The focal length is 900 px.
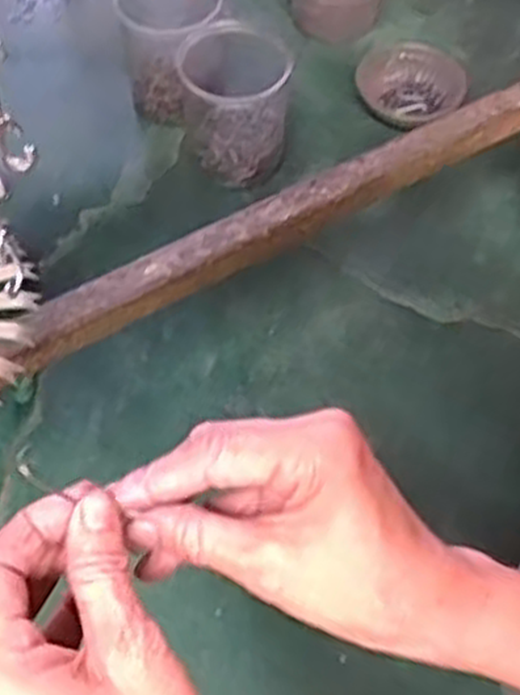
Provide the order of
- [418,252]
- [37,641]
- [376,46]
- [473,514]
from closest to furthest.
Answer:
[37,641] < [473,514] < [418,252] < [376,46]

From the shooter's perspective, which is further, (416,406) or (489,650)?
(416,406)

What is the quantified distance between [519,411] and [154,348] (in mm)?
323

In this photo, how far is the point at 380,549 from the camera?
1.027ft

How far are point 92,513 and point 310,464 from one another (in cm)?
7.4

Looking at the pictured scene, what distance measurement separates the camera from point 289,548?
1.035ft

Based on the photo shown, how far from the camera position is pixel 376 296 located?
2.744 feet

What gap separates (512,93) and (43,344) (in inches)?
17.06

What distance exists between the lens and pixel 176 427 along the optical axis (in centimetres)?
76.9

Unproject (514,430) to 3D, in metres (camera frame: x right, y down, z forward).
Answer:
(0.218, 0.070, 0.787)

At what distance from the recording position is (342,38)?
1.00m

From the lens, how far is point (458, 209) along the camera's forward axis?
87.9cm

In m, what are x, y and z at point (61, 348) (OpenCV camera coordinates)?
(-0.138, 0.000, 0.635)

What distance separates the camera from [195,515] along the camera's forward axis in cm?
32.9

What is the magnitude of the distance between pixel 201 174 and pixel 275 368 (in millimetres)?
215

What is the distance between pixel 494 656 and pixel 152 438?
0.47m

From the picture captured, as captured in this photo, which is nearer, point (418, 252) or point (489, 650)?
point (489, 650)

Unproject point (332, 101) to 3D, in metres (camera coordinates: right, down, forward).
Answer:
(0.080, -0.271, 0.972)

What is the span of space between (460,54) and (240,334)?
1.484 feet

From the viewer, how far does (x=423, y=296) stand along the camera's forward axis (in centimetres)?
83.7

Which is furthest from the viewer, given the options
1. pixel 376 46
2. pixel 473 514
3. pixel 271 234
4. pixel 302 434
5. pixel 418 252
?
pixel 376 46

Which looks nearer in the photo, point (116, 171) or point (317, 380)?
point (317, 380)

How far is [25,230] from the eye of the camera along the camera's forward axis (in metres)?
0.87
